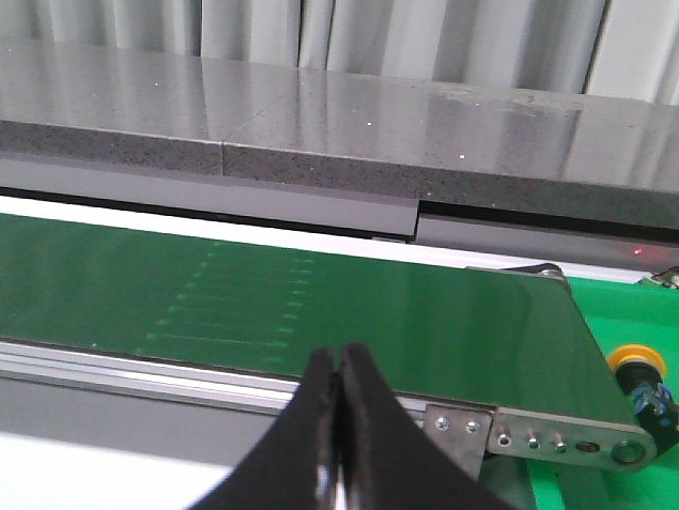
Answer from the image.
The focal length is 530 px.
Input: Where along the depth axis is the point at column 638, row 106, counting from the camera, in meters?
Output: 0.995
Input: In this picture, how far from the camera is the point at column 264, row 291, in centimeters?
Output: 35.9
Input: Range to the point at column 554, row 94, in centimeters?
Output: 104.3
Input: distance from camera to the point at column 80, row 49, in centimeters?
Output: 105.6
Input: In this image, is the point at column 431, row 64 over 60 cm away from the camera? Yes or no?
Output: yes
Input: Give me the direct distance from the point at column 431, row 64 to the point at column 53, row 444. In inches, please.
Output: 38.4
